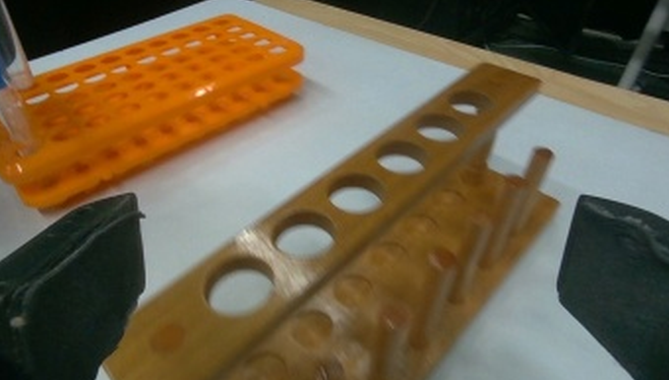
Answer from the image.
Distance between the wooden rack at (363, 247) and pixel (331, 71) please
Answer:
approx 0.308 m
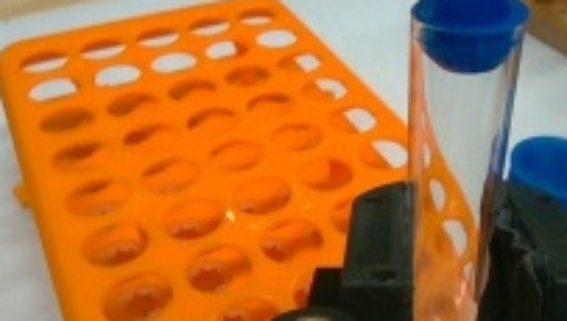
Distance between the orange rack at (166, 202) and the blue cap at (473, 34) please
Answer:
approx 0.147 m
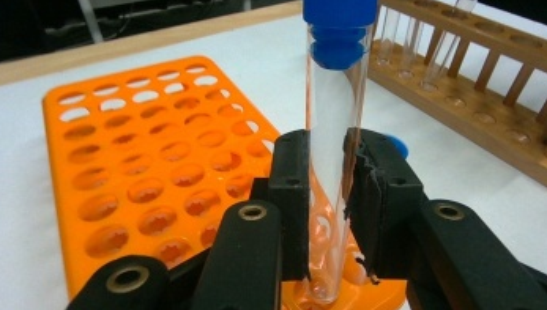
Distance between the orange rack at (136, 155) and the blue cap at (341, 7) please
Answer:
approx 0.174 m
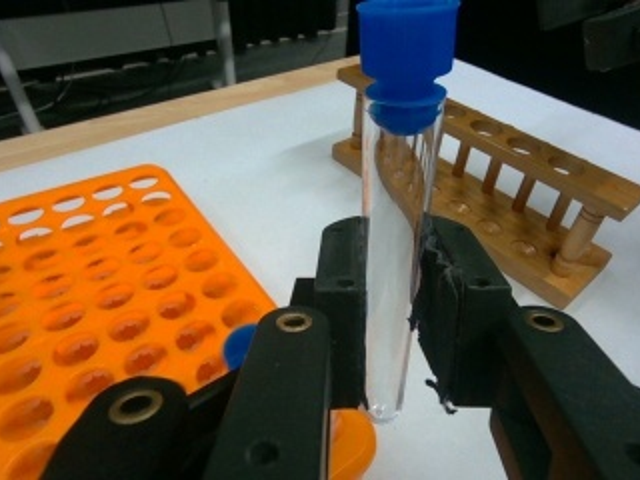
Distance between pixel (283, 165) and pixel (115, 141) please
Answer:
approx 0.192 m
